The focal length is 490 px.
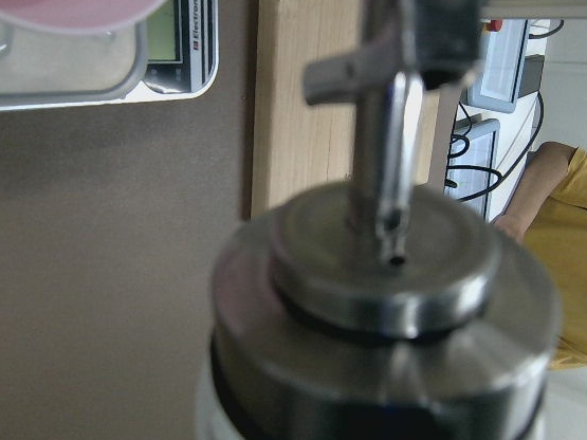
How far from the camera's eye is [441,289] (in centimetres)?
14.1

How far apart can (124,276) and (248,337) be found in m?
0.15

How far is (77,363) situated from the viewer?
26.8cm

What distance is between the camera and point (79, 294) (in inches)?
10.19

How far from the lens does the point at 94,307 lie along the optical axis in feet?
0.88

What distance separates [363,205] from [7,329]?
188mm

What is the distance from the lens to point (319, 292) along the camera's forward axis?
0.469 ft

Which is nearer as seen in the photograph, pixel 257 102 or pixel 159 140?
pixel 159 140

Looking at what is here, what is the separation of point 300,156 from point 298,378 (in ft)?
0.74

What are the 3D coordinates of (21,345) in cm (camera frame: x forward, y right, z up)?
(24.2, -13.3, -6.1)

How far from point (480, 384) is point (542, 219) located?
1.19m

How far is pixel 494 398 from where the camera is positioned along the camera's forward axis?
0.14m

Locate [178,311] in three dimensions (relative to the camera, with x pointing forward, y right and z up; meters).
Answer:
(0.314, -0.073, -0.058)

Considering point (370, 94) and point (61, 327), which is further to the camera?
point (61, 327)

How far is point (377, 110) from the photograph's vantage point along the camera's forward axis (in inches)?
5.12

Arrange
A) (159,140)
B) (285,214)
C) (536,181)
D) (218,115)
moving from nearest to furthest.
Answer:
(285,214) → (159,140) → (218,115) → (536,181)

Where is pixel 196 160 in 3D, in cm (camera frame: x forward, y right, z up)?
(29.3, -5.8, 3.6)

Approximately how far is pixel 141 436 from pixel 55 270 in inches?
5.32

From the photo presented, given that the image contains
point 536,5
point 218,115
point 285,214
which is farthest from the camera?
point 536,5

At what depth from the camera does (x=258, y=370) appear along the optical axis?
0.14m

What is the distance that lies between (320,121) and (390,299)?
0.754 ft

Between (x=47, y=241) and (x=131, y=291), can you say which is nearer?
(x=47, y=241)

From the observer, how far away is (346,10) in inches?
13.28
